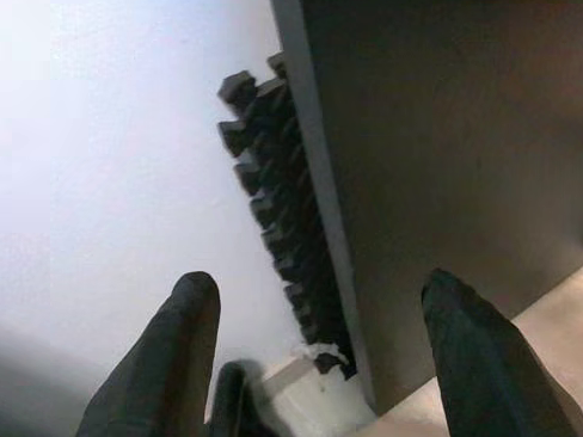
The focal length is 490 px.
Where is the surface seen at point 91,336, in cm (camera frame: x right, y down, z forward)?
(-20.8, 12.2, 50.4)

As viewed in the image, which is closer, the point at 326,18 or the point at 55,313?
the point at 326,18

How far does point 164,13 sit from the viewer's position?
13.41 inches

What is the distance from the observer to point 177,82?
1.242 ft

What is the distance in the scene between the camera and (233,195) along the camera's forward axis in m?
0.483

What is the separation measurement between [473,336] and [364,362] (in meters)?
0.536

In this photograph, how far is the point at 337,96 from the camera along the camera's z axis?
287 millimetres

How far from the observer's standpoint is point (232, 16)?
1.211 feet

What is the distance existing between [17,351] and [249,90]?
33.2 cm

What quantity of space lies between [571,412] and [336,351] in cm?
70.8

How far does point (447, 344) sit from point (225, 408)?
55.1 centimetres

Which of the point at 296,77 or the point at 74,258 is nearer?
the point at 296,77

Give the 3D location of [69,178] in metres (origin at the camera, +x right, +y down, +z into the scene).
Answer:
(-0.174, -0.031, 0.379)

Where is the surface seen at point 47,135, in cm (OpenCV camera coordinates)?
(-17.7, -6.0, 34.8)

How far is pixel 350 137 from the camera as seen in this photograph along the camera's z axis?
0.316 meters

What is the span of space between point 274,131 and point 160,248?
163 millimetres

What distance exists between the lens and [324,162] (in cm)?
32.6

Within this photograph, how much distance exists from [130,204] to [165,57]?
0.134 meters

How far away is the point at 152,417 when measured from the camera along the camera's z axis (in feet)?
0.216

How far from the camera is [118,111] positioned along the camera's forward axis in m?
0.367

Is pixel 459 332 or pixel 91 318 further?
pixel 91 318

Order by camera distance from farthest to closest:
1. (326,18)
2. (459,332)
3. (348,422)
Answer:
(348,422) > (326,18) > (459,332)

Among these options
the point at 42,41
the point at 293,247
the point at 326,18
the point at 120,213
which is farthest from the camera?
the point at 293,247
